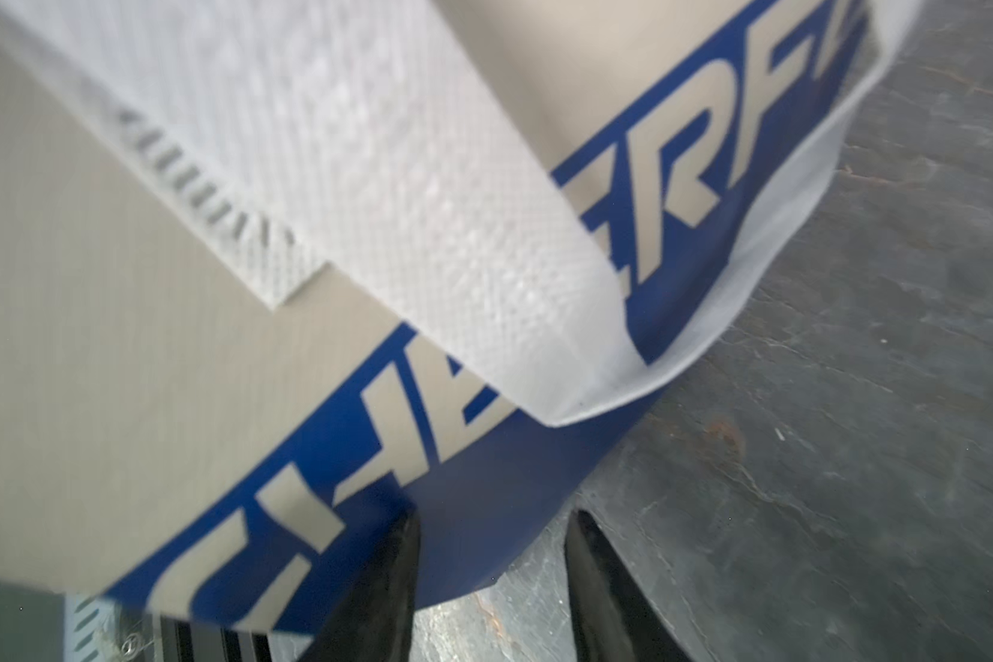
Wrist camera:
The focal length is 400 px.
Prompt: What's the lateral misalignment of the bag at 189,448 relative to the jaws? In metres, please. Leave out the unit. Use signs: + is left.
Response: +0.045

